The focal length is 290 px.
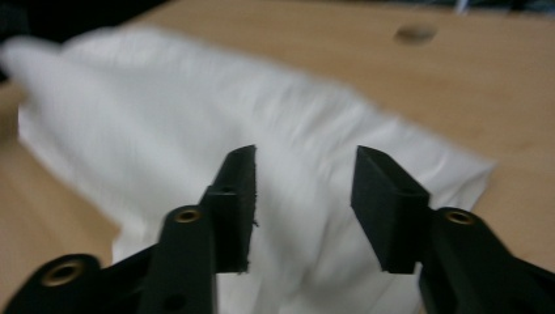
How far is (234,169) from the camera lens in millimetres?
85

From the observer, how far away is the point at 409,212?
0.072 metres

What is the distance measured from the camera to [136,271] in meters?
0.064

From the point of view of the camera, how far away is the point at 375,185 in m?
0.086

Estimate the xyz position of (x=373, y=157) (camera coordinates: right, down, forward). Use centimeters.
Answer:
(3.2, 0.0, 9.4)

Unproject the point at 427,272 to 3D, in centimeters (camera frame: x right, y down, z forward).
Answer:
(3.8, 3.0, 7.2)

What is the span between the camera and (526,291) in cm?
5.0

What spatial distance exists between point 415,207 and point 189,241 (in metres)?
0.055

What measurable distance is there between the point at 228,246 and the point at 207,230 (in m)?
0.014

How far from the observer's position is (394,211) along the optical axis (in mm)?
73

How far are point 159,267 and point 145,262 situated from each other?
0.013m

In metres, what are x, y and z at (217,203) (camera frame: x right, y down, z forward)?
(-0.015, 0.012, 0.072)

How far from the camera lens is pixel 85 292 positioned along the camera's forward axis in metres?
0.050

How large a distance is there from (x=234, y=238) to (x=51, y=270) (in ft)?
0.127

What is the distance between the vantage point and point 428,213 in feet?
0.238

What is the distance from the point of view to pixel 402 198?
7.1cm
